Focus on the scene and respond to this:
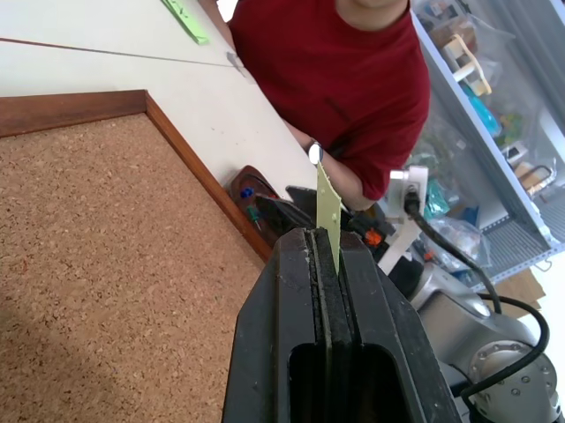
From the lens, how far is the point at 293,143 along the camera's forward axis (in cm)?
63.7

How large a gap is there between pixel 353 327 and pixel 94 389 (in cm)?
11.2

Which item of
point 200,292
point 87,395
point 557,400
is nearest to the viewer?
point 87,395

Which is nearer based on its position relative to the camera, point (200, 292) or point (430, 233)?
point (200, 292)

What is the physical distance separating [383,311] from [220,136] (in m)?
0.328

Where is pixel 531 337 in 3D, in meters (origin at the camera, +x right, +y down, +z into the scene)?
(0.180, 0.090, 0.247)

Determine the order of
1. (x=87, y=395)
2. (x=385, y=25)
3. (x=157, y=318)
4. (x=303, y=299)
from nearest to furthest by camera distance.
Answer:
1. (x=303, y=299)
2. (x=87, y=395)
3. (x=157, y=318)
4. (x=385, y=25)

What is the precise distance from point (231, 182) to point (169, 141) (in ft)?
0.242

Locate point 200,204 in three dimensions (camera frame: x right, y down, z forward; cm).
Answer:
(-5.7, -0.6, 24.4)

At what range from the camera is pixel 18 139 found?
0.500 ft

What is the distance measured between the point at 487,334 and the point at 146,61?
0.358m

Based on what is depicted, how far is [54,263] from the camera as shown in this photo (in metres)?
0.138

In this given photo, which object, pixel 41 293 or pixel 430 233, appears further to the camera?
pixel 430 233

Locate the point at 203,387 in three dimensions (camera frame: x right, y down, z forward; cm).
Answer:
(-3.8, 8.3, 16.4)

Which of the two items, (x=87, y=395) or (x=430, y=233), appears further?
(x=430, y=233)

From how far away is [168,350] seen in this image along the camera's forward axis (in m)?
0.160

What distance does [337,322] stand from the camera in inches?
2.42

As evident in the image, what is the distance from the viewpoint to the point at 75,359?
0.125 meters

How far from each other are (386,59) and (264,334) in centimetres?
74.5

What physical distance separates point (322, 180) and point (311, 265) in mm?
32

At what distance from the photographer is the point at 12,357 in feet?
0.362

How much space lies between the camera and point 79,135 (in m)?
0.184

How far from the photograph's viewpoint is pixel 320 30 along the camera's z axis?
667 millimetres
